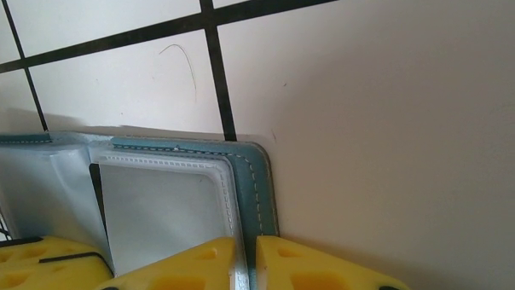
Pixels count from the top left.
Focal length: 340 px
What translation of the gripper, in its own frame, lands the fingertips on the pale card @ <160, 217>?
Left: 27 millimetres; up: 3 millimetres; forward: 11 millimetres.

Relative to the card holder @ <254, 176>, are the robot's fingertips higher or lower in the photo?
In the photo, the robot's fingertips appear lower than the card holder @ <254, 176>.

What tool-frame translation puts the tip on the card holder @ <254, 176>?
Right: 1 millimetre; up: 24 millimetres; forward: 3 millimetres.

